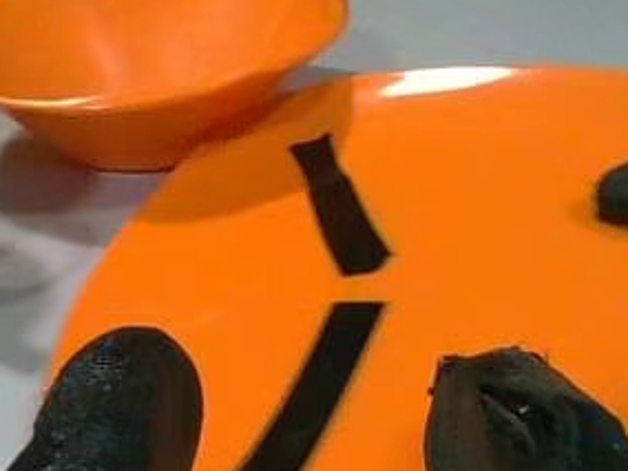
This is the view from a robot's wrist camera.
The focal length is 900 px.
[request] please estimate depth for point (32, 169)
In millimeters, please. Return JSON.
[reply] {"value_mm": 409}
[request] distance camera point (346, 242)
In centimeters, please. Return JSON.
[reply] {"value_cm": 31.6}
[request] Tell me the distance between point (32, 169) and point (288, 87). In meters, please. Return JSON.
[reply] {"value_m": 0.137}
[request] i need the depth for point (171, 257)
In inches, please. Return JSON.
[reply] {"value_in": 12.3}
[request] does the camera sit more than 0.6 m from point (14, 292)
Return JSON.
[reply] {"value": false}
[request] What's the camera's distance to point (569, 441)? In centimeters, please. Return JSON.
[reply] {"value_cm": 7.5}
